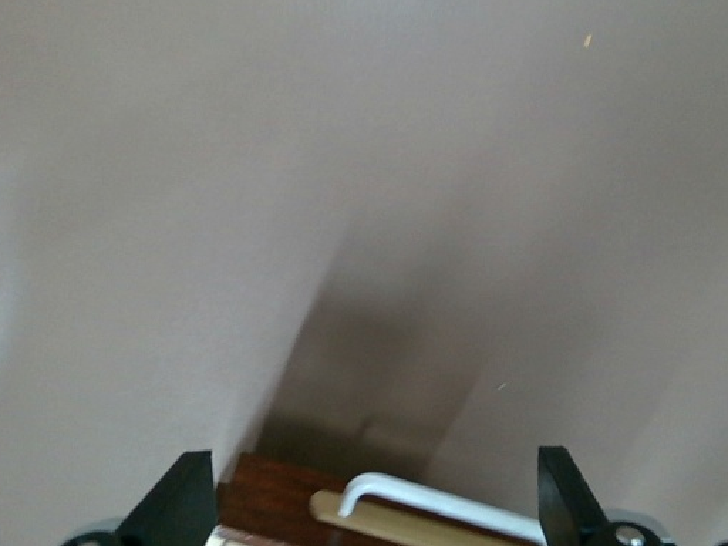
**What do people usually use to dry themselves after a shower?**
A towel

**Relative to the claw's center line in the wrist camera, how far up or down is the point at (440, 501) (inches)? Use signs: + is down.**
5.4

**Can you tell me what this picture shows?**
A plain greyish surface with a soft shadow on it, and at the bottom edge two black gripper fingers near a dark brown wooden-looking object, a flat tan piece and a bent white rod.

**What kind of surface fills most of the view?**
A plain, light greyish surface

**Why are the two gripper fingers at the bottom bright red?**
They aren't red; the gripper fingers are black.

